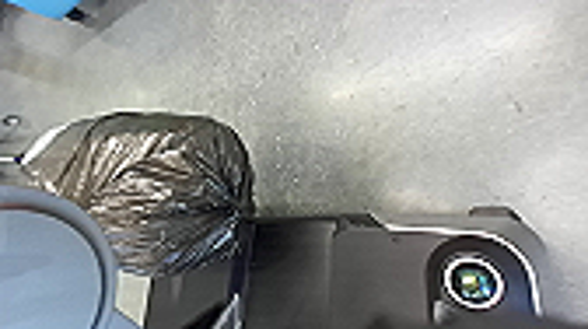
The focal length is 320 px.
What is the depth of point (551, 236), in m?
0.516
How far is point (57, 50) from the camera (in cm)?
174.5
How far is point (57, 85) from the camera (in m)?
1.683
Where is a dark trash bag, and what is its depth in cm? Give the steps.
Location: (152, 169)
Edge pixels: (95, 119), (231, 250)
Span in the image = sqrt((231 - 95)^2 + (250 - 119)^2) = 189 px
Actual span ≈ 28.0 cm
Distance = focal length * actual span / span in the image = 320 * 28.0 / 189 = 47.4 cm
